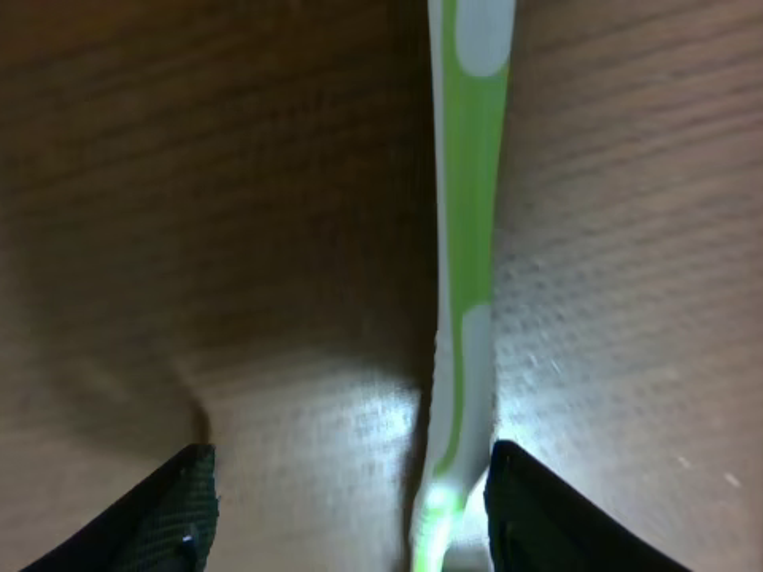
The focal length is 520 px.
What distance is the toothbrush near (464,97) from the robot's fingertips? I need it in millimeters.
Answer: Approximately 67 millimeters.
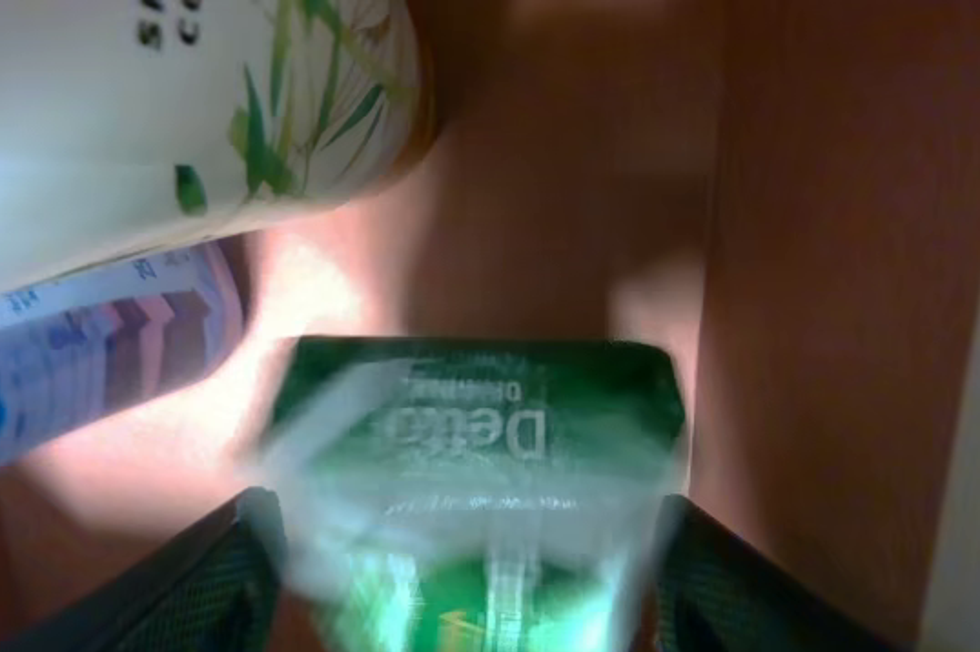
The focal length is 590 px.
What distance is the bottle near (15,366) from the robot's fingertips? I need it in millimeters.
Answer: Approximately 71 millimeters.
